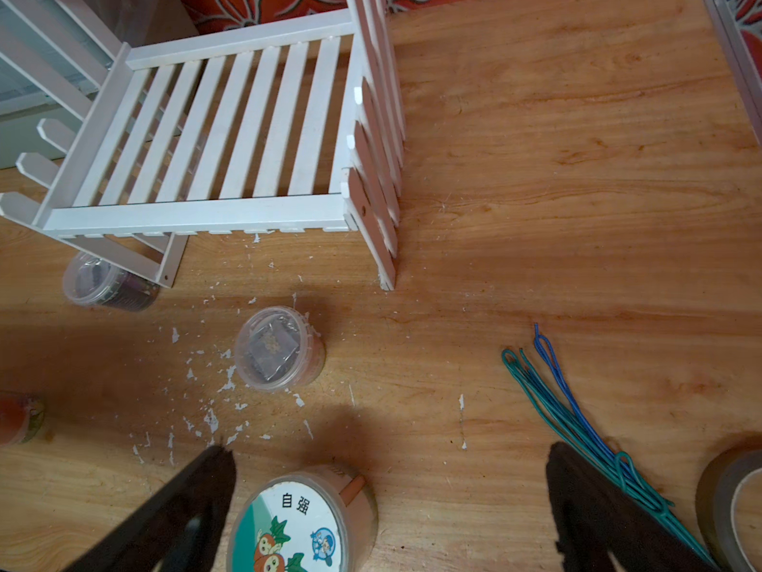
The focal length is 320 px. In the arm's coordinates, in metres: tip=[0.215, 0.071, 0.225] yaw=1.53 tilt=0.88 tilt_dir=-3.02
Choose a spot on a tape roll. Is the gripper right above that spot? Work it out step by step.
Tape roll: at (740, 464)
Where the gripper would land: (435, 436)
Gap right in the image ≈ 0.215 m
Gap up in the image ≈ -0.014 m
Image right, in the arm's axes = (cos(yaw), sin(yaw)) = (cos(1.53), sin(1.53)) = (0.041, 0.999)
Image up, in the arm's axes = (-sin(yaw), cos(yaw)) = (-0.999, 0.041)
Move = gap right * image right + gap up * image up = 0.215 * (0.041, 0.999) + (-0.014) * (-0.999, 0.041) = (0.023, 0.214) m
Goal = tip + move = (0.215, 0.071) + (0.023, 0.214) = (0.238, 0.285) m
Length of the move = sqrt(0.023^2 + 0.214^2) = 0.215 m
Lined up (within 0.02 m)? 0.215 >= 0.02, so no
